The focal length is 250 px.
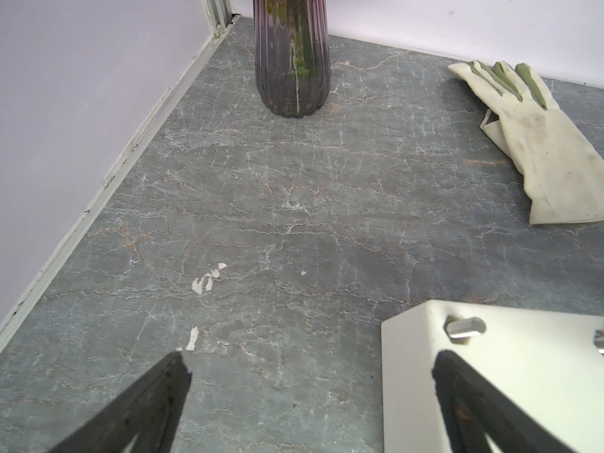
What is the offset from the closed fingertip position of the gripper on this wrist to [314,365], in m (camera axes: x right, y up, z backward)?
(0.010, -0.069, -0.137)

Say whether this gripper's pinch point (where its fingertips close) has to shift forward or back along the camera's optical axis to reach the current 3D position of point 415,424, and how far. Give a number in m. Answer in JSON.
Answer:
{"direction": "forward", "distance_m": 0.054}

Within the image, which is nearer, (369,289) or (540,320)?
(540,320)

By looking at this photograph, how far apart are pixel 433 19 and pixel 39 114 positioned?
53.8cm

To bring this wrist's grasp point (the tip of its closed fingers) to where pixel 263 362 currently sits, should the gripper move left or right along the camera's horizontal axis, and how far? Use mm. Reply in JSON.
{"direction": "left", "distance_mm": 36}

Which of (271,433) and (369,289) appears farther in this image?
(369,289)

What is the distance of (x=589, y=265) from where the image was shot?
0.870ft

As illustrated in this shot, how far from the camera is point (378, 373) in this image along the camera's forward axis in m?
0.229

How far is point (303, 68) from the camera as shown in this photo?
1.037 ft

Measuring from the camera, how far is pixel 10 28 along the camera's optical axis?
23.6 cm

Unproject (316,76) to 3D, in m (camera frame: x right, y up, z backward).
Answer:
(0.019, 0.182, -0.328)

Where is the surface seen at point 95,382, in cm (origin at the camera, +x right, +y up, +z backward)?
(-18.5, -13.1, -23.0)

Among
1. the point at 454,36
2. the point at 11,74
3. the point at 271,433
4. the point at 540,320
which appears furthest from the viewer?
the point at 454,36

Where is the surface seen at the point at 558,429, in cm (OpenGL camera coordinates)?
(12.3, -9.1, -12.2)

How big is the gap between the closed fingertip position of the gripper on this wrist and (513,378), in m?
0.116

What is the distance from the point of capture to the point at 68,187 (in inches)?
11.76

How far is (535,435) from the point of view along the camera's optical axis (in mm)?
59

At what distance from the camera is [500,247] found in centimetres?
27.4

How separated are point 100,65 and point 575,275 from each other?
58.2 centimetres

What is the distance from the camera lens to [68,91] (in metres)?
0.287

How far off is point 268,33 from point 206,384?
1.121 ft

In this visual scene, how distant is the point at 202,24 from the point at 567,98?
59.8cm

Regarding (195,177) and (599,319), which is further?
(195,177)

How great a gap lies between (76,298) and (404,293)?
0.331 m

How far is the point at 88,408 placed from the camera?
223mm

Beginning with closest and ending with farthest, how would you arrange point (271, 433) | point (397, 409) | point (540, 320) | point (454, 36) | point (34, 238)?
point (540, 320), point (397, 409), point (271, 433), point (34, 238), point (454, 36)

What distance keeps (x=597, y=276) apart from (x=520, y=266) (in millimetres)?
78
